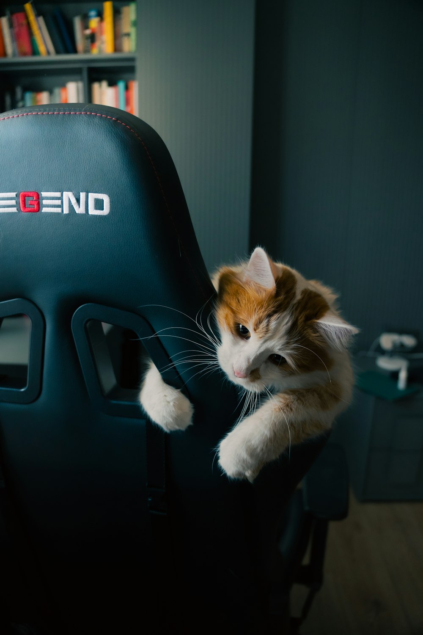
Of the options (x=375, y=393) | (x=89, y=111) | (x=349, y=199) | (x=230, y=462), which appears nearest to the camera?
(x=89, y=111)

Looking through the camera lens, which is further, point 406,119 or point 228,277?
point 406,119

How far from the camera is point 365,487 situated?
6.57 feet

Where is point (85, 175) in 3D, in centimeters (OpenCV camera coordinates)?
(-15, -17, 48)

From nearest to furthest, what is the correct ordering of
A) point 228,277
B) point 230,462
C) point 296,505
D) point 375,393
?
point 230,462
point 228,277
point 296,505
point 375,393

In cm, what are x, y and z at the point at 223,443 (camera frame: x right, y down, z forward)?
(2, 19, 62)

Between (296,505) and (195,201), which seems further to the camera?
(195,201)

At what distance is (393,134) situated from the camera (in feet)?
7.17

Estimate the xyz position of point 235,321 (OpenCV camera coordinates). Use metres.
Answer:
(0.05, 0.01, 0.80)

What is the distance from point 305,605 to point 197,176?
1828 millimetres

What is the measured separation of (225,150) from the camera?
2086 mm

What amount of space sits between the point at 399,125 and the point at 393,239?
59 cm

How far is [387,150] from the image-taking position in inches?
86.9

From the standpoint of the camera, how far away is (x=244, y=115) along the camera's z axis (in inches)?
80.6

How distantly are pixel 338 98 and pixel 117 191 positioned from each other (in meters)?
2.12

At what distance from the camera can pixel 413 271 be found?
2.35 metres

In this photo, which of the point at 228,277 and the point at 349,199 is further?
the point at 349,199

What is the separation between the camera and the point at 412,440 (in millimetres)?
1945

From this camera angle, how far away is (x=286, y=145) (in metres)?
2.26

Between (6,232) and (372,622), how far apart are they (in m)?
1.69

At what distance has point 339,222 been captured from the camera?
2326 mm

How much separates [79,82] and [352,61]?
1.47 meters

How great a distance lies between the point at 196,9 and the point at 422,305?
6.34 ft
